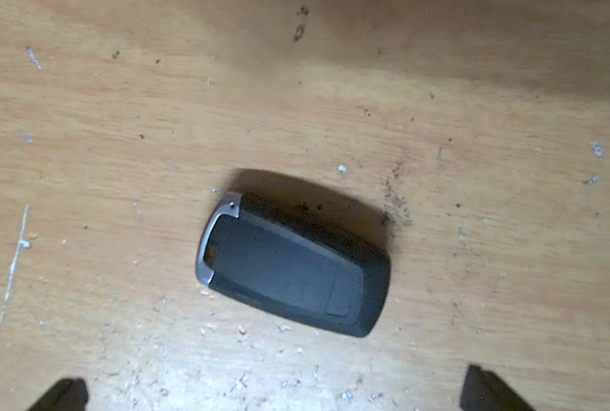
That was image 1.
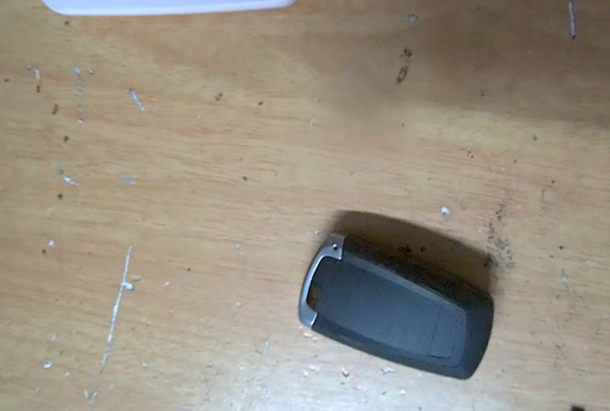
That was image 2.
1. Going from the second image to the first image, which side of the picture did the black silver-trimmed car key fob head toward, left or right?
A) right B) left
B)
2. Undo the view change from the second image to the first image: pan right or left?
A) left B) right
A)
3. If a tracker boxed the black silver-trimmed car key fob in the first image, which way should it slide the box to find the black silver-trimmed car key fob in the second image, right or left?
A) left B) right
B)
